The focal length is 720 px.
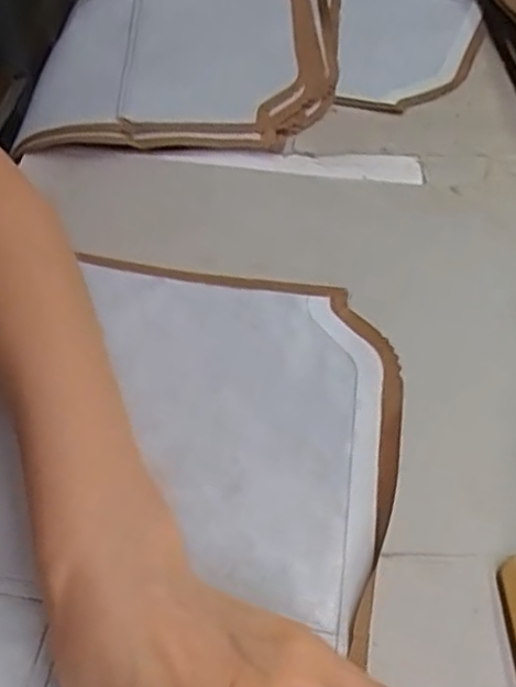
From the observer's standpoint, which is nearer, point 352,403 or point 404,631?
point 404,631

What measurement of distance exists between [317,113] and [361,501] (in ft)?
1.06

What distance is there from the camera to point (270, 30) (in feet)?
2.02

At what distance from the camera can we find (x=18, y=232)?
32.0cm

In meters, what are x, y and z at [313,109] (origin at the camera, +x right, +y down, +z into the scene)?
(0.039, -0.169, 0.547)

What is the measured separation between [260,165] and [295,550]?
29.3 centimetres

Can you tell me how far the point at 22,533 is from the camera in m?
0.30

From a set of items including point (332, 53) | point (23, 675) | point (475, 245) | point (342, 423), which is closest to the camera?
point (23, 675)

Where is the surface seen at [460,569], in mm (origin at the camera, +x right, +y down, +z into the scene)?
(87, 97, 309)

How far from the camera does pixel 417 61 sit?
62.8 centimetres

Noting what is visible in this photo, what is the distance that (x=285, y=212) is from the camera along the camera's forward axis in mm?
489

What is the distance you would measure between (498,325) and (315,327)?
103 millimetres

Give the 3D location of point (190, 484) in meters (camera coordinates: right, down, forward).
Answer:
(-0.031, 0.065, 0.327)

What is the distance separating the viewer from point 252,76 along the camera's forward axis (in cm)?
58.0

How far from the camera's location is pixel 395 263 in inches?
18.24

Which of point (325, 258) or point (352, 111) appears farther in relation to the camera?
point (352, 111)

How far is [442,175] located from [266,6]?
0.807 feet

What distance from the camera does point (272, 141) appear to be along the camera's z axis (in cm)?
52.6

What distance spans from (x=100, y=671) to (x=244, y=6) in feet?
1.88

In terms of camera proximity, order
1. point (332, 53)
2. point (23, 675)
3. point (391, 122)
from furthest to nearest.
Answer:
point (332, 53) → point (391, 122) → point (23, 675)

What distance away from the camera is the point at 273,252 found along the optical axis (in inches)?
19.20

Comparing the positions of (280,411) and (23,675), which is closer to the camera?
(23,675)

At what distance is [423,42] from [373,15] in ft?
0.24
